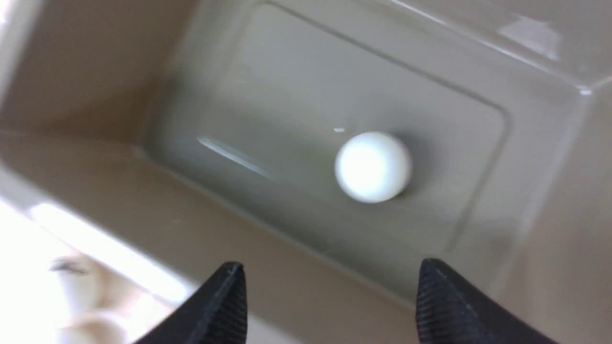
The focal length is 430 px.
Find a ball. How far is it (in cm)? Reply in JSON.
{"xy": [373, 158], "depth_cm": 23.0}
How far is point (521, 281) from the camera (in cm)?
23.9
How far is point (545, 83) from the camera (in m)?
0.250
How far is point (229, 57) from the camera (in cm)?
28.0
